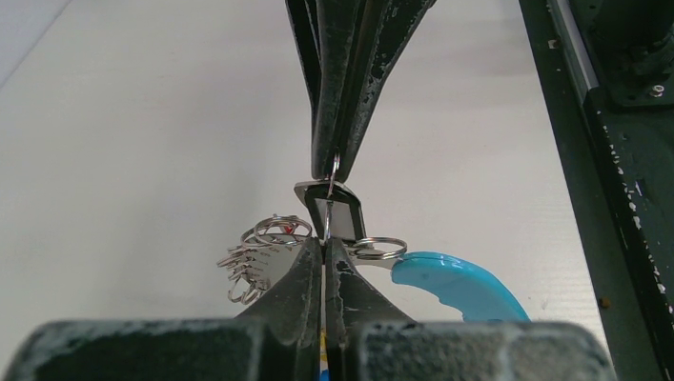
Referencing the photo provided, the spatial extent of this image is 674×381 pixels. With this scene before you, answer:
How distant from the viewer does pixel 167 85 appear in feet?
1.69

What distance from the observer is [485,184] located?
353 millimetres

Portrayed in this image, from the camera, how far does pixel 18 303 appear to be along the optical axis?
14.33 inches

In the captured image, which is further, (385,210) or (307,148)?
(307,148)

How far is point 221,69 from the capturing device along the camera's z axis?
51.3 cm

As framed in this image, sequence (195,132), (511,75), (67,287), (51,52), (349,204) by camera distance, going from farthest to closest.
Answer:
(51,52)
(195,132)
(511,75)
(67,287)
(349,204)

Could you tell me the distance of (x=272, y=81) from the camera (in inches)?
18.97

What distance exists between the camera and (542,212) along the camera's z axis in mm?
329

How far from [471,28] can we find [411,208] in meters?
0.26

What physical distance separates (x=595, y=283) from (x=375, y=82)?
271mm

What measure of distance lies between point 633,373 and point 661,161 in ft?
0.57

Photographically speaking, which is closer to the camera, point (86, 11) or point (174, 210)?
point (174, 210)

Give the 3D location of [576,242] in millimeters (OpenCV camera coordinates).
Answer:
(181, 39, 311)

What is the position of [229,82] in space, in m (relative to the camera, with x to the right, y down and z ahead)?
(-0.130, -0.130, 0.495)

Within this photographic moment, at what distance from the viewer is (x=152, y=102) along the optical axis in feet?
1.64

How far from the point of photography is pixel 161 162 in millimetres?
437

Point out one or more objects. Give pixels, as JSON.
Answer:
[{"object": "keyring", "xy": [457, 283]}]

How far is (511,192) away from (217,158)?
0.927 ft
